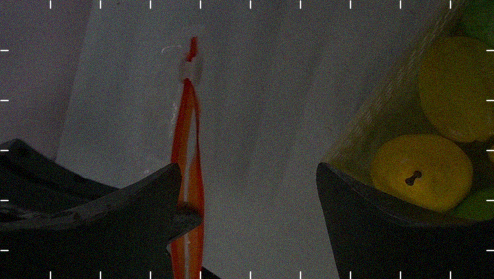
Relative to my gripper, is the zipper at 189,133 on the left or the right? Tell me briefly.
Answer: I'd say left.
